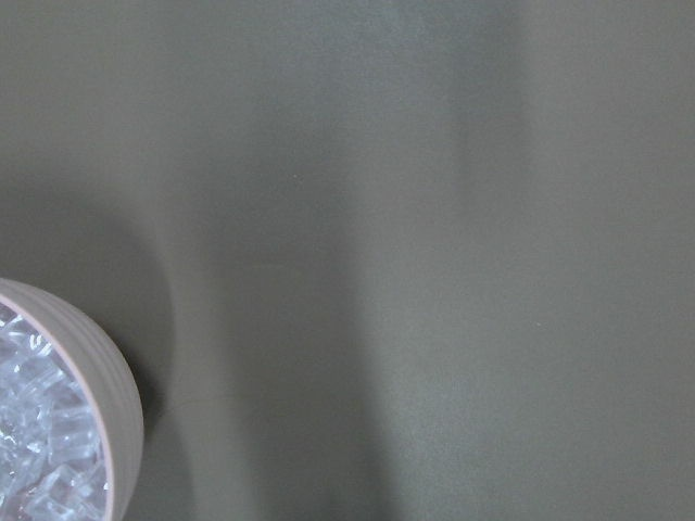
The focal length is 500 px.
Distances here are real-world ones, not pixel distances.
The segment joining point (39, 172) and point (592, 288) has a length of 364 millimeters.
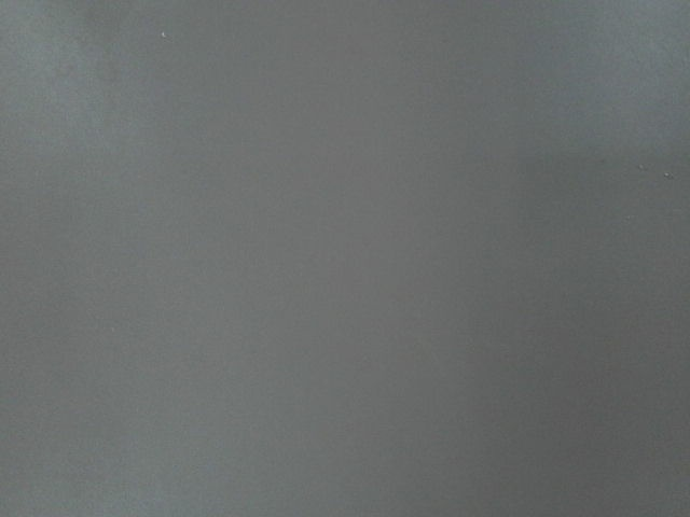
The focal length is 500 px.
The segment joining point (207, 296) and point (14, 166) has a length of 185 millimeters.
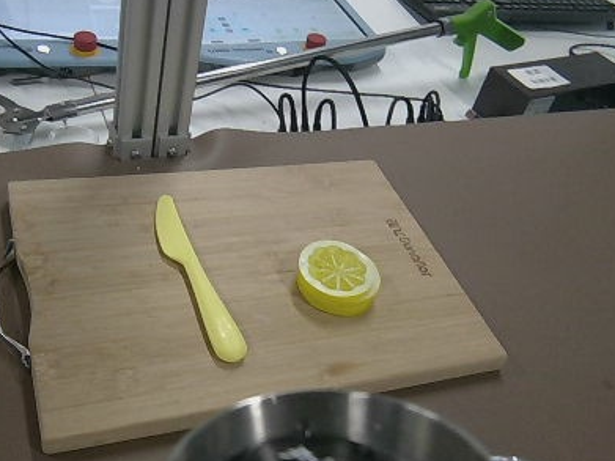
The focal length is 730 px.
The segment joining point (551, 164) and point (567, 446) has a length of 359 millimeters.
